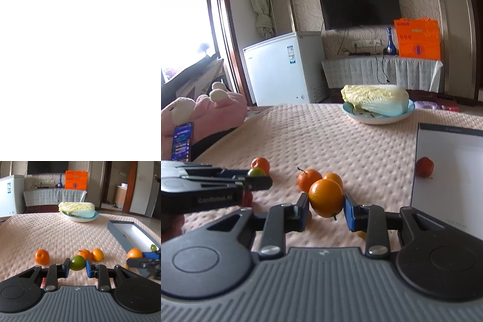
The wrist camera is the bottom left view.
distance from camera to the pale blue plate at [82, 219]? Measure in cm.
41.9 cm.
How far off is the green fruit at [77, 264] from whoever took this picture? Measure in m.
0.143 m.
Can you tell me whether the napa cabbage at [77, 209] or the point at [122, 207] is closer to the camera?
The napa cabbage at [77, 209].
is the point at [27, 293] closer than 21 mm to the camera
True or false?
False.
